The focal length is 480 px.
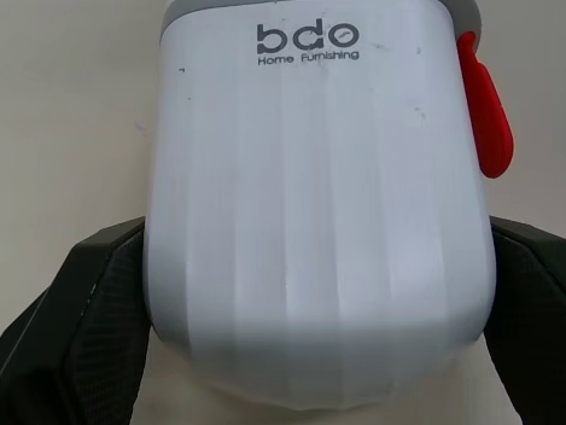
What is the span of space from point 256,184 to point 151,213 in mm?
19

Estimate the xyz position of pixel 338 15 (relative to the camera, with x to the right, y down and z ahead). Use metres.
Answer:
(0.011, -0.038, 0.091)

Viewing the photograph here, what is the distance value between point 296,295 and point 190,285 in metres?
0.017

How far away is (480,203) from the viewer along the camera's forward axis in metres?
0.081

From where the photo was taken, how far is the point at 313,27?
9.1cm

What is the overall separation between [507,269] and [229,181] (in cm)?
4.8

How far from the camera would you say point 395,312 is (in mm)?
70

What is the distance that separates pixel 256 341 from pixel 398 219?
29 millimetres

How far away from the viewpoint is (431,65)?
0.088 m

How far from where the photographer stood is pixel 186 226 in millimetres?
76

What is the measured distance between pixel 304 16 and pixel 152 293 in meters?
0.060

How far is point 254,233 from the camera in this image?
0.074 metres

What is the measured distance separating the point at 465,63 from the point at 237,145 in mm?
56

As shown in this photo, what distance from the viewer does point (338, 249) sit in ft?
0.237

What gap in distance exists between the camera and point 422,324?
0.071 metres

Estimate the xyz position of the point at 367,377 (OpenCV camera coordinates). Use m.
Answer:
(0.013, 0.025, 0.072)

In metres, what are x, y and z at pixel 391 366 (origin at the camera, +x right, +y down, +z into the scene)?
(0.016, 0.023, 0.072)

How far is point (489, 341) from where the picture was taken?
0.283 ft
